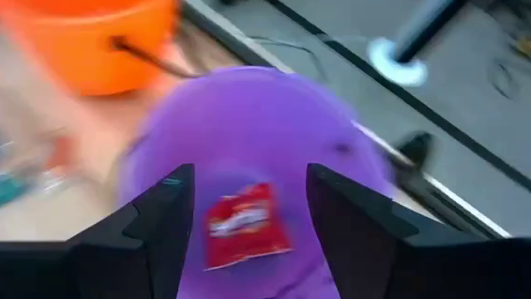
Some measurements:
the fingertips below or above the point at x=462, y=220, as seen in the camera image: above
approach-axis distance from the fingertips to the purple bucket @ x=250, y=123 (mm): 169
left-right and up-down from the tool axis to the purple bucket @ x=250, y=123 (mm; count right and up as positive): [9, -40]
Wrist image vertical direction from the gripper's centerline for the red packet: down
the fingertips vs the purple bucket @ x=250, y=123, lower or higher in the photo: lower
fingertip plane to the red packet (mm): 138
